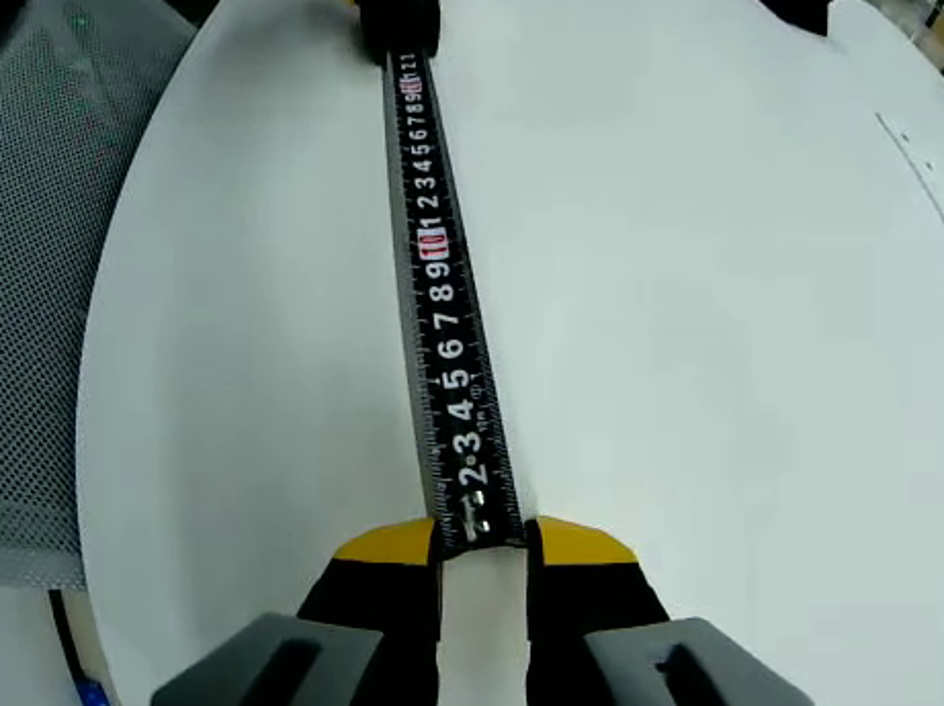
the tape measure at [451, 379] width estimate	2.6 centimeters
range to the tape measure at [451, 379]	13.5 centimeters
